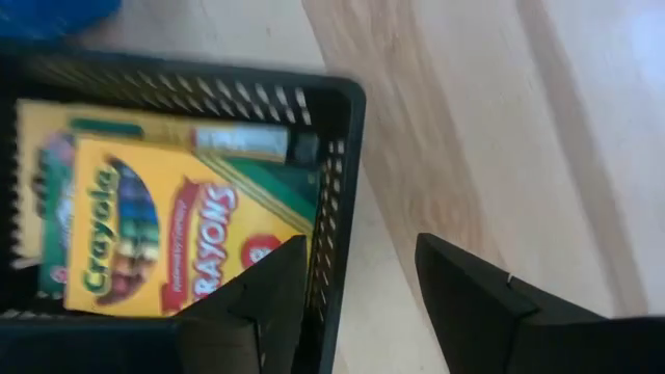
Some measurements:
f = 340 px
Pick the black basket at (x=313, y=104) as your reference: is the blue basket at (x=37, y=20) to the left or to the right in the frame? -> Left.
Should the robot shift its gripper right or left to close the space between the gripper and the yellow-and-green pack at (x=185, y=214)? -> Left.
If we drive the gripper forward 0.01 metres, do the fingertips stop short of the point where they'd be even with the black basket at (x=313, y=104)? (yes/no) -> Yes.
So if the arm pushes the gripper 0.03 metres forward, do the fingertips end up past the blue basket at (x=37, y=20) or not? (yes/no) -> No.
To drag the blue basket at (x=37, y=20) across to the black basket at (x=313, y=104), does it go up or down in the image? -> Down.
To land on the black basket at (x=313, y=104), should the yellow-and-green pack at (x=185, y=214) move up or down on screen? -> Up.
